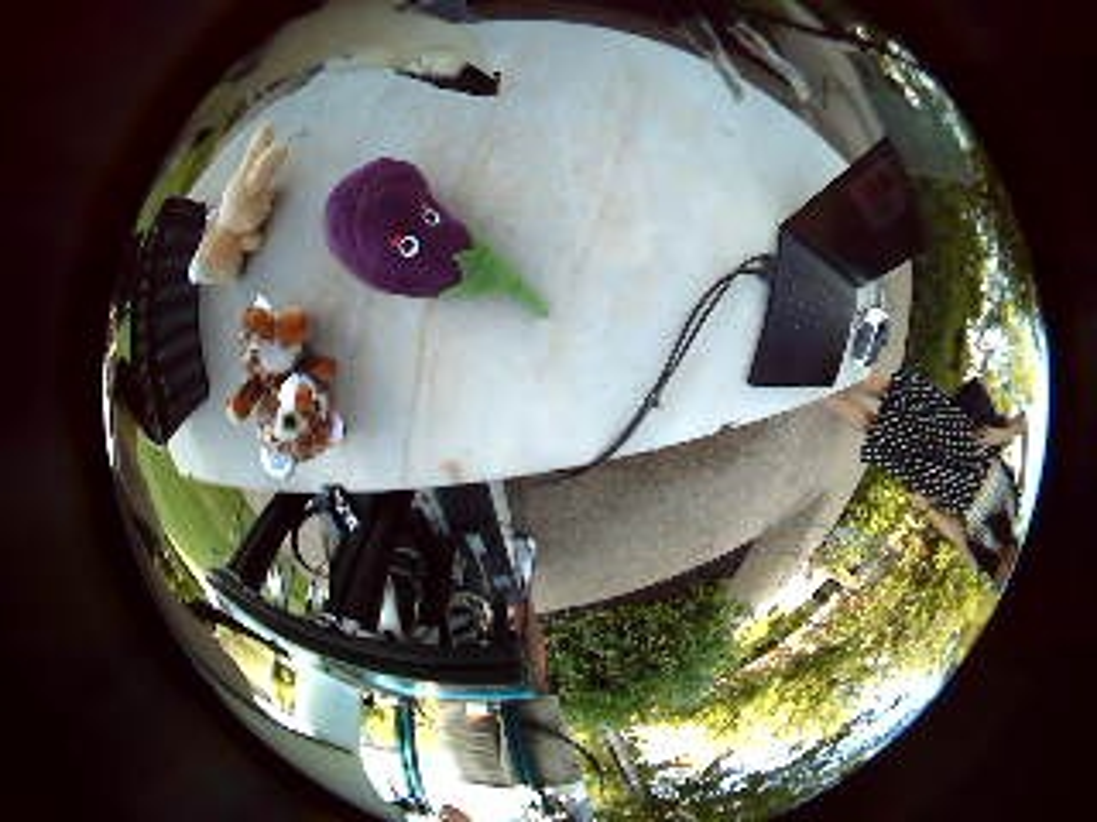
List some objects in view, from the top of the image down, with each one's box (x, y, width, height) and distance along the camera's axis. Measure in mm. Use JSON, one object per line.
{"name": "purple eggplant plush toy", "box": [326, 158, 222, 157], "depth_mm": 125}
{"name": "black cable", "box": [559, 253, 212, 227], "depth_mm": 289}

